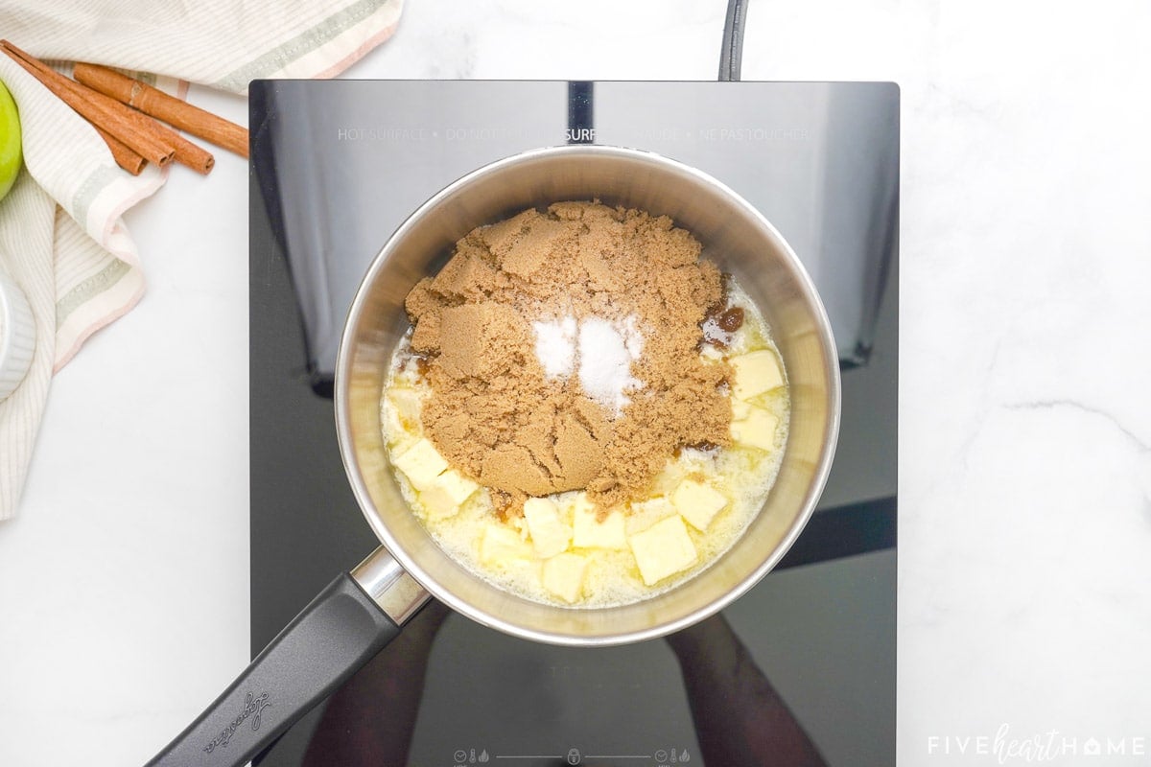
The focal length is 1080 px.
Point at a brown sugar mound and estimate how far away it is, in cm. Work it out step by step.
Position in the image: (582, 359)
Edges: (426, 403), (720, 301)
Size in the image = sqrt((720 - 426)^2 + (403 - 301)^2) = 311 px
Physical size ≈ 12.9 cm
Depth = focal length * physical size / size in the image = 1080 * 12.9 / 311 = 44.8 cm
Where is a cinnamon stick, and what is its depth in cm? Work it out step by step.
Position in the image: (162, 105)
Edges: (75, 67), (246, 143)
Size in the image = sqrt((246 - 75)^2 + (143 - 67)^2) = 187 px
Physical size ≈ 8.8 cm
Depth = focal length * physical size / size in the image = 1080 * 8.8 / 187 = 50.8 cm
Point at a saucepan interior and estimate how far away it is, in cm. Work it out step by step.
Position in the image: (723, 246)
Edges: (336, 394), (836, 360)
Size in the image = sqrt((836 - 336)^2 + (394 - 360)^2) = 501 px
Physical size ≈ 19.9 cm
Depth = focal length * physical size / size in the image = 1080 * 19.9 / 501 = 42.9 cm
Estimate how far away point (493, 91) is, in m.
0.47
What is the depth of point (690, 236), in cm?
46.3
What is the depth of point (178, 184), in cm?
51.6
